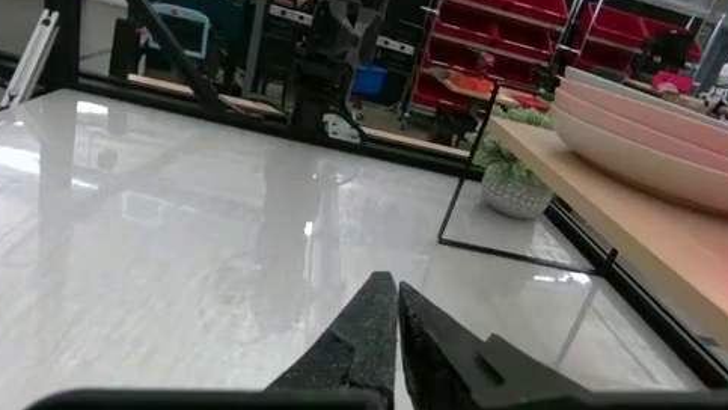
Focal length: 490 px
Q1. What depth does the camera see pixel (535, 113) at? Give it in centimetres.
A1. That's 61 centimetres.

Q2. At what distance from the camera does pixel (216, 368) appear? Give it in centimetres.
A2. Depth: 28 centimetres.

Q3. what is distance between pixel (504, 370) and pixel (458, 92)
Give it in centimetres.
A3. Just about 307 centimetres.

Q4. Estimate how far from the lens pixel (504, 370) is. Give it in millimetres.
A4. Looks like 64 millimetres.

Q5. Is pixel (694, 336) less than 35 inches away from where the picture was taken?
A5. yes

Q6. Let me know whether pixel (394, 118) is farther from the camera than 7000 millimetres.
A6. no

